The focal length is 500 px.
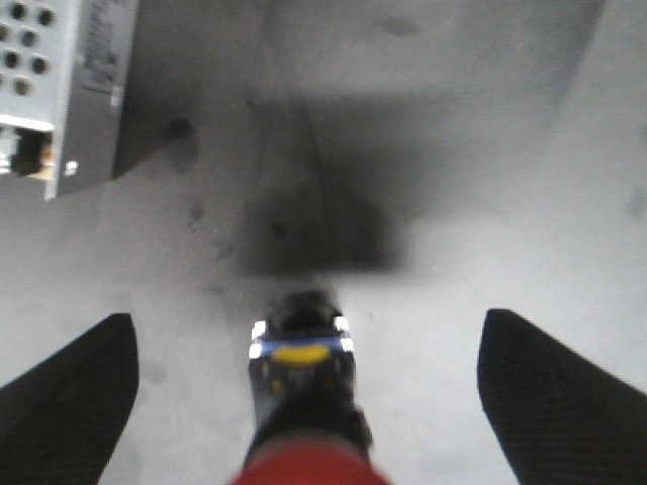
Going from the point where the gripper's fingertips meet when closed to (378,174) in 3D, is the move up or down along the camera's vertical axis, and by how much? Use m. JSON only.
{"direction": "up", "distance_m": 0.045}

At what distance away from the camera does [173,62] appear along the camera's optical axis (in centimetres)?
15.2

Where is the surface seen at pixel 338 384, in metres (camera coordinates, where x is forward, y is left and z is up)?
(0.139, -0.007, -0.045)

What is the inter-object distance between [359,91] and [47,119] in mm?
87

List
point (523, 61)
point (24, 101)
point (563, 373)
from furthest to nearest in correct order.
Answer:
point (523, 61)
point (24, 101)
point (563, 373)

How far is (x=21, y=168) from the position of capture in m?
0.141

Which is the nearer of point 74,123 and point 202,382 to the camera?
point 74,123

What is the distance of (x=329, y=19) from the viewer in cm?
15.2

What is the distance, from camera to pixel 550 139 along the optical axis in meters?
0.162

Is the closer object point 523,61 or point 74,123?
point 74,123

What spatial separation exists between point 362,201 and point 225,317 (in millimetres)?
59

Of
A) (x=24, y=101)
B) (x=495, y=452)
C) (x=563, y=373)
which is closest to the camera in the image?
(x=563, y=373)

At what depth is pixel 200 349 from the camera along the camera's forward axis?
0.548ft

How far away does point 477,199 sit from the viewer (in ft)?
0.537

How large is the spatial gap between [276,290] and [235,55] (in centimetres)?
7.5

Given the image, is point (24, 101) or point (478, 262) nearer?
point (24, 101)

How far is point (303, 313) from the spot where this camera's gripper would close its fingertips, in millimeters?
46

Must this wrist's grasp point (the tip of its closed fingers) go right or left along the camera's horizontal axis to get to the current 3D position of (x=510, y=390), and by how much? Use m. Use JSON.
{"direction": "right", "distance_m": 0.042}

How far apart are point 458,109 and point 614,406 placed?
10.2 centimetres

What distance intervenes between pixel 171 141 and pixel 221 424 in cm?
9.6

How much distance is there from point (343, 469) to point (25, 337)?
12.0 centimetres

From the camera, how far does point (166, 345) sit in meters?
0.166

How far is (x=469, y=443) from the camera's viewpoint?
0.178 meters

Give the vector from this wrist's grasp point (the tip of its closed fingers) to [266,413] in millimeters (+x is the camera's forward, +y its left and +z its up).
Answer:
(9, 12, -20)

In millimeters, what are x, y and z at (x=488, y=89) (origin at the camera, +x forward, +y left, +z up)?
(158, -56, 41)

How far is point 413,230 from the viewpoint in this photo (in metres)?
0.164

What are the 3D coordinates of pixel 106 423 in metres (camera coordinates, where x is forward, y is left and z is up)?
(0.104, 0.042, -0.042)
